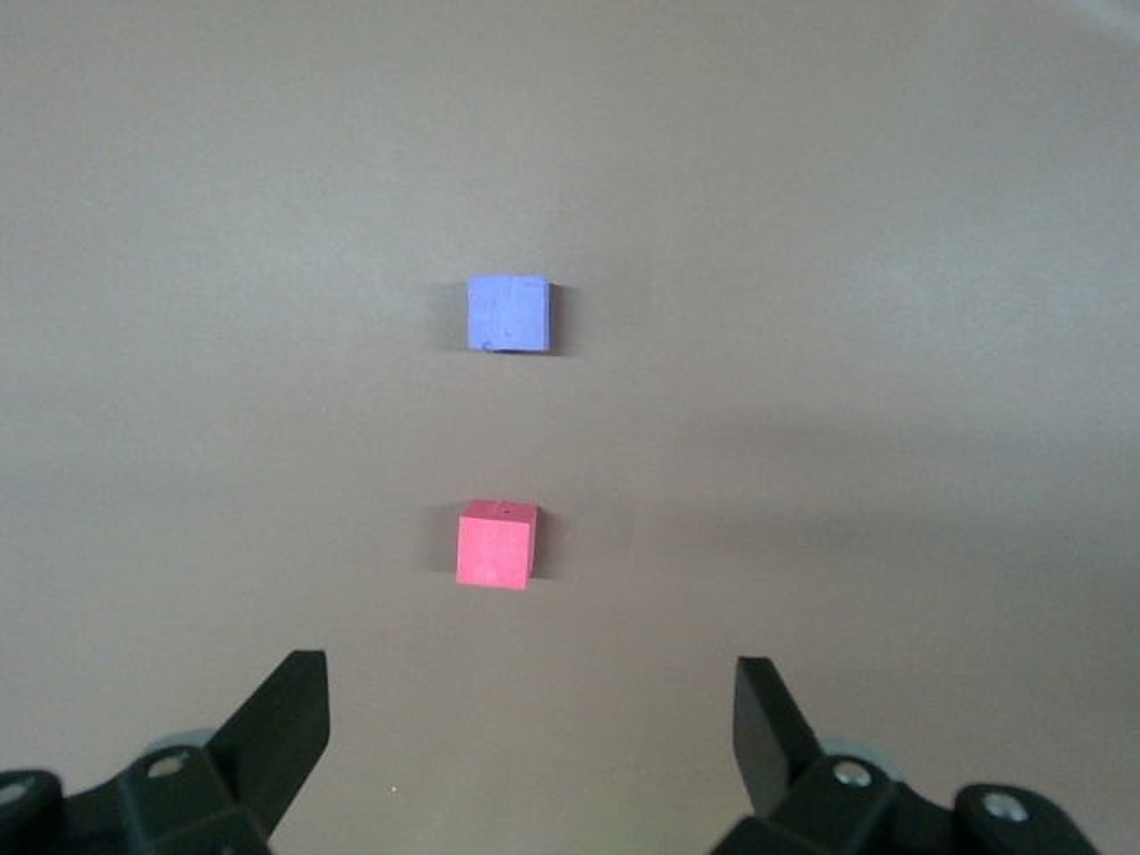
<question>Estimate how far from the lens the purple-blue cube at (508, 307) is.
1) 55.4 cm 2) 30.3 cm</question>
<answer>1</answer>
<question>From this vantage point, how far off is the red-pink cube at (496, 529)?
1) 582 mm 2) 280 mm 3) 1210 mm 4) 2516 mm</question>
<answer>1</answer>
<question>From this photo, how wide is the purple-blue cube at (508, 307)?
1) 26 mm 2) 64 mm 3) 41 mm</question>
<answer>2</answer>
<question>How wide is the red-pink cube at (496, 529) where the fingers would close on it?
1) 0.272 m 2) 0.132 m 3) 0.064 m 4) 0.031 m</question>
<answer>3</answer>
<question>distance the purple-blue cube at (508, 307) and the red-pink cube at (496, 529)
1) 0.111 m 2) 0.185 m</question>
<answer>2</answer>
